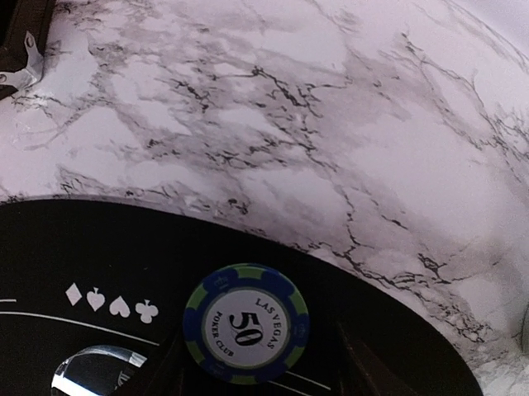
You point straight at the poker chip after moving 0 cm to the left and 2 cm up.
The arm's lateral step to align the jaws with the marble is 4 cm to the right.
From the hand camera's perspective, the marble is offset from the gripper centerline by 6 cm up.
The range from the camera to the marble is 12 cm.
